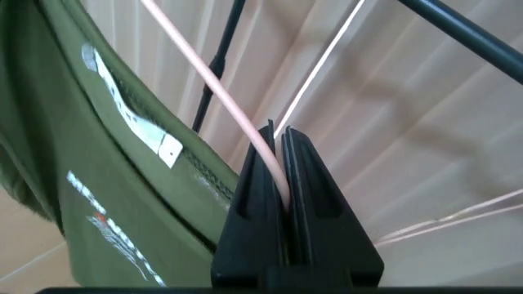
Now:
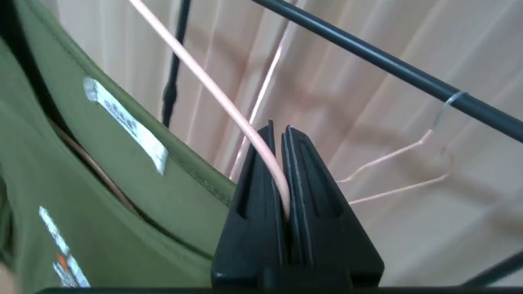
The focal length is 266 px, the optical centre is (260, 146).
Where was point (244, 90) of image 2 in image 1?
[290, 67]
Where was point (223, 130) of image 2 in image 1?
[260, 108]
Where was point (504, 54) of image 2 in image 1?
out of view
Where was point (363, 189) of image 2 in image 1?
[409, 194]
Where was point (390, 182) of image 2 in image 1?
[444, 193]
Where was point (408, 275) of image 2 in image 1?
[436, 283]
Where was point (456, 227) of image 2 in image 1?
[510, 251]
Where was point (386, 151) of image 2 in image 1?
[450, 160]
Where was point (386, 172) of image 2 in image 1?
[443, 182]
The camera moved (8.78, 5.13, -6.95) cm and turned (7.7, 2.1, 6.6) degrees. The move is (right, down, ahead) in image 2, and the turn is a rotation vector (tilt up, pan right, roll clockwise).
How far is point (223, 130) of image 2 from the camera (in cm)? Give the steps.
Match in image 1: (260, 108)
Lens distortion: small
Without the rotation = (260, 108) rotated by (-7.7, -2.1, -6.6) degrees = (248, 145)
Parallax in x = 248 - 223 = 25 px
Pixels from centre = 248 - 260 = -12 px
Depth = (focal length * move right - pixels from centre * move ahead) / parallax = (266 * 8.78 - (-12) * (-6.95)) / 25 = (2335.48 - 83.4) / 25 = 2252.08 / 25 = 90.1 cm
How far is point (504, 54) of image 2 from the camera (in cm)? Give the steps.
Match in image 1: out of view, so can't triangulate
Depth ~ 47.1 cm
